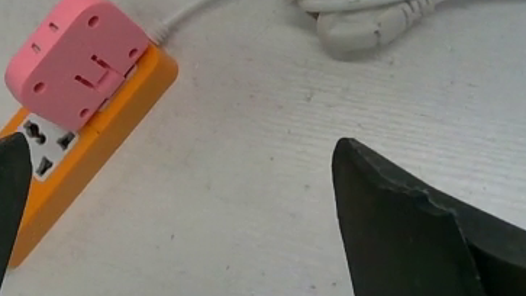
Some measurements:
Report the depth value at the pink plug. Measure in inches. A rough figure will do. Number only.

11

Am I right that the pink plug is wider than 1 inch? Yes or no?

Yes.

